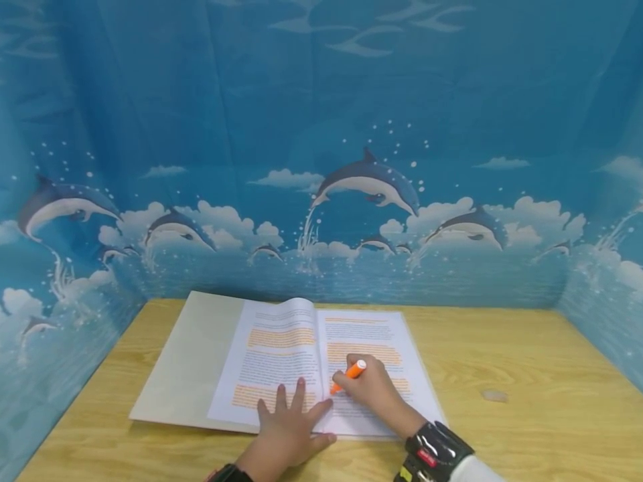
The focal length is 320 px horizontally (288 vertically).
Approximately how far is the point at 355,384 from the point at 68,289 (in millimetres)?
526

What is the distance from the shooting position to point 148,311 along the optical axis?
73.3 centimetres

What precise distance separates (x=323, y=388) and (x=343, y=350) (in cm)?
10.4

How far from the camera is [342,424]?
0.52 m

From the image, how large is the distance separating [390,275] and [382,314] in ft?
0.37

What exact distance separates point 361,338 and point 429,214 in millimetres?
313

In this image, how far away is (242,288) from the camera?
759 millimetres

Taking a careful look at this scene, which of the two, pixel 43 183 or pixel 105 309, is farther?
pixel 105 309

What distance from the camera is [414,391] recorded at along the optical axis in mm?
579

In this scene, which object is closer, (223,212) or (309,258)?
(223,212)

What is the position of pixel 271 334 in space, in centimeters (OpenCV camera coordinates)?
(-10.5, 21.9, 66.2)

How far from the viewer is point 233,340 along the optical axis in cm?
62.6

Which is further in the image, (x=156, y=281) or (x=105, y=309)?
(x=156, y=281)

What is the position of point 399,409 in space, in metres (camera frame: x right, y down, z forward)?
(0.108, 0.261, 0.457)

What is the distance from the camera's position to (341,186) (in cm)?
58.0

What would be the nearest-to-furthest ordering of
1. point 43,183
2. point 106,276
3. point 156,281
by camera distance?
point 43,183, point 106,276, point 156,281

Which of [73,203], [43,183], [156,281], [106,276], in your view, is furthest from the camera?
[156,281]

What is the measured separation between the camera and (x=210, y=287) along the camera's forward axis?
2.513ft

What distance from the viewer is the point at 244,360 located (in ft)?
1.96

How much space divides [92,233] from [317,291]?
49.3cm

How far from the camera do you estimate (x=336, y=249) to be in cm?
67.4

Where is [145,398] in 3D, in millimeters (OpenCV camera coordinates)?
(-283, 280, 486)

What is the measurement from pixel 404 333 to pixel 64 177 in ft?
2.41
